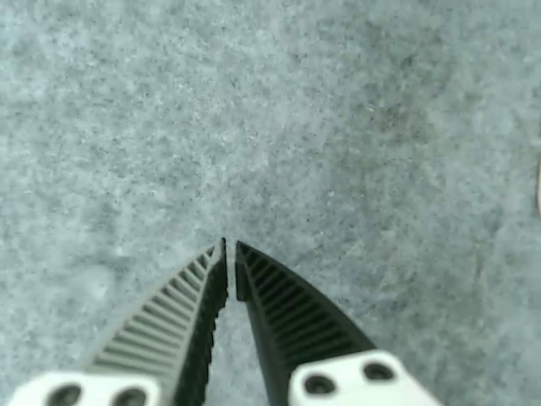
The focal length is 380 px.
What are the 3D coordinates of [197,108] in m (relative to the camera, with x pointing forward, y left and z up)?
(0.136, 0.026, 0.034)

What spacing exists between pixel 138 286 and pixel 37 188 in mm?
49

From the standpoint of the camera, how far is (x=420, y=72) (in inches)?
5.59

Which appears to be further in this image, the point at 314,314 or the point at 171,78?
the point at 171,78

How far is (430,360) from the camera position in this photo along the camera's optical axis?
0.479 ft

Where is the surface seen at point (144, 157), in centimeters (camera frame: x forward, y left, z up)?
(13.6, 4.5, 1.7)

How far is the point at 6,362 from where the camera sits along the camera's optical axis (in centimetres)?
13.5

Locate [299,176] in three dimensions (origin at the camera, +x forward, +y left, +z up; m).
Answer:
(0.140, -0.011, 0.011)

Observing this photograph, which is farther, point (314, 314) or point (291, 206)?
point (291, 206)

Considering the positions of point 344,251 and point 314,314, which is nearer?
point 314,314

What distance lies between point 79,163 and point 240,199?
2.27 inches

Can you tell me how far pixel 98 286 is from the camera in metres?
0.136

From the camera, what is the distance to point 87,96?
13.4cm

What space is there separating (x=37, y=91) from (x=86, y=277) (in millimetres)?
67

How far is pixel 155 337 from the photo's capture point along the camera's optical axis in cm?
8.5

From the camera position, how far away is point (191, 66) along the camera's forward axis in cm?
13.6

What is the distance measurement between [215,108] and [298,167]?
37 millimetres

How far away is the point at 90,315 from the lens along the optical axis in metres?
0.137

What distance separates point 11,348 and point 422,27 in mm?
189

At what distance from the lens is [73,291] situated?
0.136m

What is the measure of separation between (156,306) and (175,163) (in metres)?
0.058
